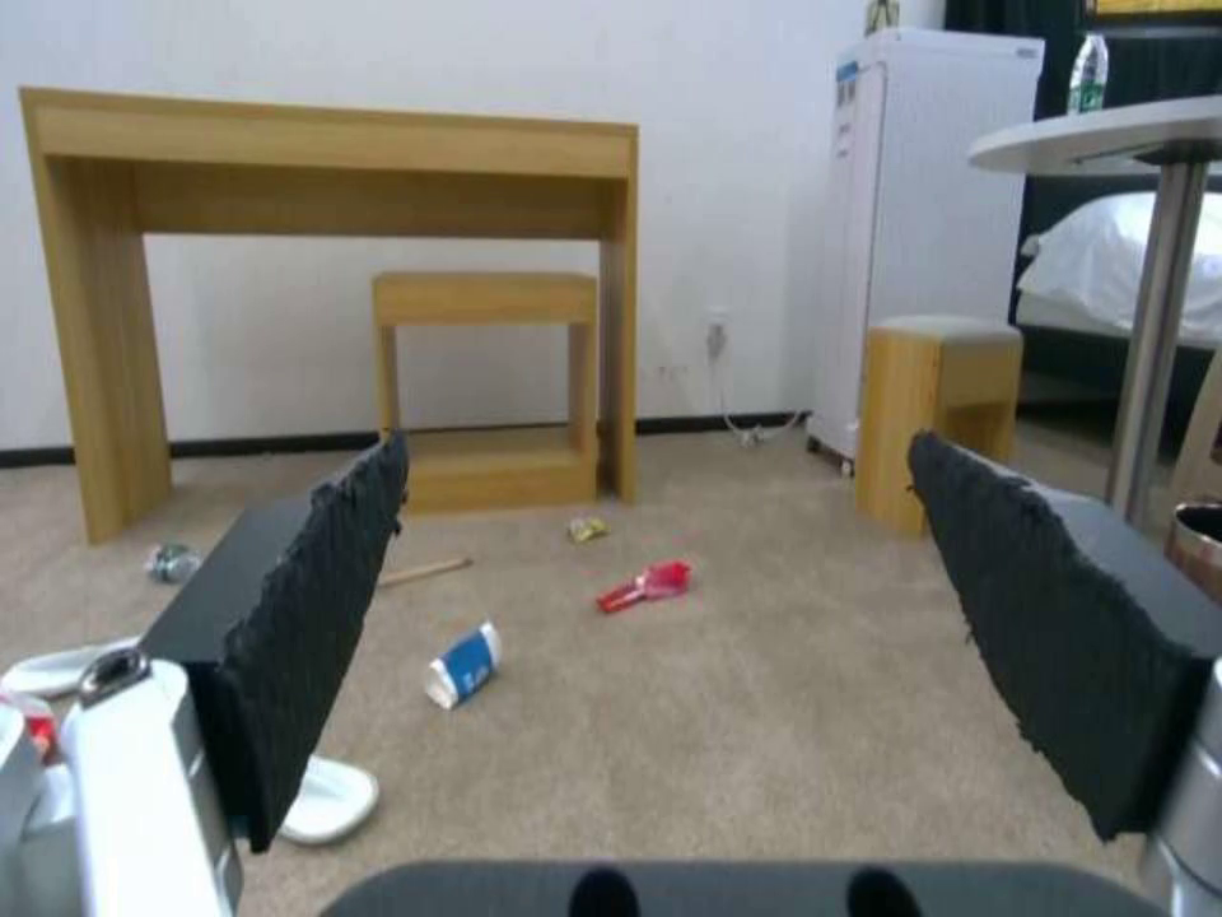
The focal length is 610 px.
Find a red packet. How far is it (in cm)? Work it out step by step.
Position in the image: (663, 581)
Edges: (597, 599), (689, 573)
Span in pixels = sqrt((689 - 597)^2 + (599 - 573)^2) = 96 px
Actual span: about 21.6 cm
Distance from the camera = focal length * actual span / span in pixels = 610 * 21.6 / 96 = 137.2 cm
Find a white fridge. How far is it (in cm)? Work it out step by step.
Position in the image: (918, 240)
Edges: (819, 242), (1013, 261)
Span in pixels = sqrt((1013 - 819)^2 + (261 - 242)^2) = 195 px
Actual span: about 61.7 cm
Distance from the camera = focal length * actual span / span in pixels = 610 * 61.7 / 195 = 193.0 cm
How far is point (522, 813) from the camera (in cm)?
81.1
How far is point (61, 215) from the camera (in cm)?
136.7
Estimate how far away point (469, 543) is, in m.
1.529
